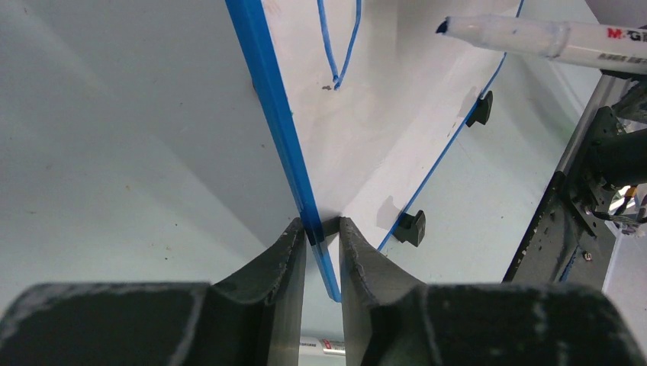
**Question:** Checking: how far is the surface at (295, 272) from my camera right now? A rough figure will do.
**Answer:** about 10 centimeters

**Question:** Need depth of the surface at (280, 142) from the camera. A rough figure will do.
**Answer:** about 10 centimeters

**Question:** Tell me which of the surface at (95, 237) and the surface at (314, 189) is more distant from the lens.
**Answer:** the surface at (95, 237)

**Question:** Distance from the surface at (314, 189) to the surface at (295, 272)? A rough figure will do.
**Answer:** about 3 centimeters

